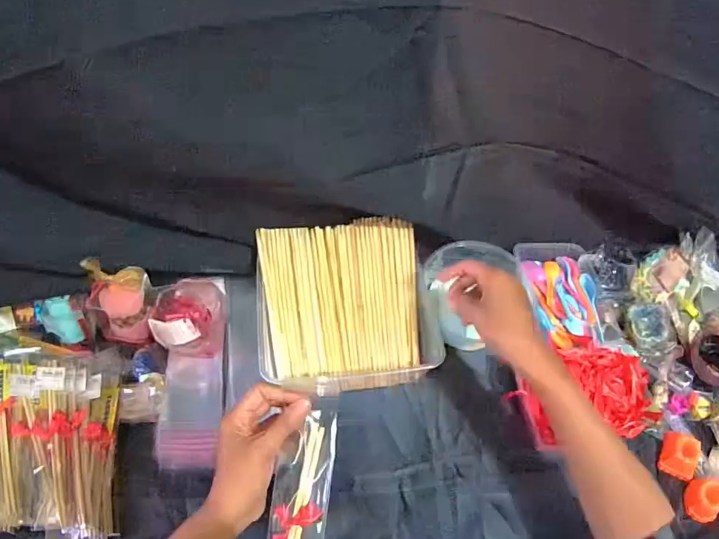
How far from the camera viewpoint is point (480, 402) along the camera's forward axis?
1.609 feet

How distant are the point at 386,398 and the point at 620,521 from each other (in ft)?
0.935

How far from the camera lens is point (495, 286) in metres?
0.412

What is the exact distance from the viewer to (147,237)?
49.6 centimetres

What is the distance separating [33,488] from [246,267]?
0.374 metres

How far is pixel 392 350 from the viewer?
51.8cm

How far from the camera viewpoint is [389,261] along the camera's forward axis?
555 mm

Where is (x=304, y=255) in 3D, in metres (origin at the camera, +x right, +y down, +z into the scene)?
(-0.066, -0.017, 0.547)

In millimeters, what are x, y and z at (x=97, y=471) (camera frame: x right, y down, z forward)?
(-274, 209, 387)

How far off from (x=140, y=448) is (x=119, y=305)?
0.171m

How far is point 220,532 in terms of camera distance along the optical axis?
31.7cm

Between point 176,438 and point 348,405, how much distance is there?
196 millimetres

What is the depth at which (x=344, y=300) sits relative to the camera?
53.7cm

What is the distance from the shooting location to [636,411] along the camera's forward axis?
1.448 feet

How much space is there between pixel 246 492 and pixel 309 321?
8.93 inches

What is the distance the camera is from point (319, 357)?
51.0 cm

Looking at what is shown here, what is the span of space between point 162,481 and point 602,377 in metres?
0.501

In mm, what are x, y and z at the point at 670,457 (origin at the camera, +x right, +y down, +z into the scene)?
(371, 222, 421)
